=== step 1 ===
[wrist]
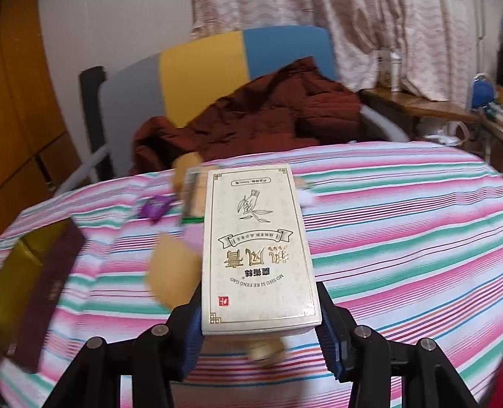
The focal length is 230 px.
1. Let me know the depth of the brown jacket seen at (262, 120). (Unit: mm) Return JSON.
{"answer_mm": 872}
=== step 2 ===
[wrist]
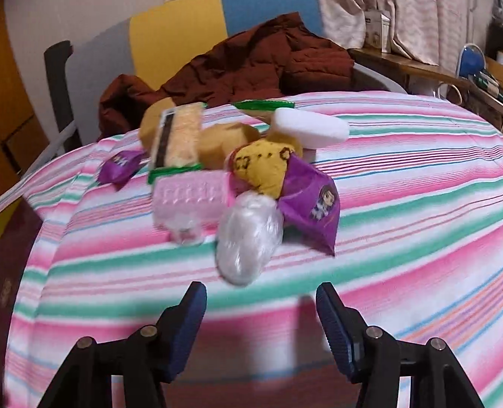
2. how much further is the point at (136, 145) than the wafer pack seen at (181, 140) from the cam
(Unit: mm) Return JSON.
{"answer_mm": 118}
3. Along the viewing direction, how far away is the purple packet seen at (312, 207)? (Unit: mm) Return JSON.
{"answer_mm": 142}
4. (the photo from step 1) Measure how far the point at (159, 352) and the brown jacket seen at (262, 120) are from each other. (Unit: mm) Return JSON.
{"answer_mm": 898}
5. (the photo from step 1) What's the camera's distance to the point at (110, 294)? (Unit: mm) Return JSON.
{"answer_mm": 243}
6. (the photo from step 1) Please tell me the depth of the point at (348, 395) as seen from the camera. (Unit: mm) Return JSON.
{"answer_mm": 122}
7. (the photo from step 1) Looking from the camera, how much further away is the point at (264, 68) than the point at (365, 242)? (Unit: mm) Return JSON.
{"answer_mm": 589}
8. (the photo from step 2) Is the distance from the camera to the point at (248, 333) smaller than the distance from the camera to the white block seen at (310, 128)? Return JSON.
{"answer": true}
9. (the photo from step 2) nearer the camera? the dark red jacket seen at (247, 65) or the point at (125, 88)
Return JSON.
{"answer": "point at (125, 88)"}
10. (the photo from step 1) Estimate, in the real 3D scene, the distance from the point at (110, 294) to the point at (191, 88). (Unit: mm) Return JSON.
{"answer_mm": 894}
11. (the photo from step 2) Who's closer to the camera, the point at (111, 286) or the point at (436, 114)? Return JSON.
{"answer": "point at (111, 286)"}
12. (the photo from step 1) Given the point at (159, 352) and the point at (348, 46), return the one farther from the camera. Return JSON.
{"answer": "point at (348, 46)"}
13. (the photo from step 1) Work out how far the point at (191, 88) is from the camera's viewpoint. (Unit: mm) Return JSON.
{"answer_mm": 886}
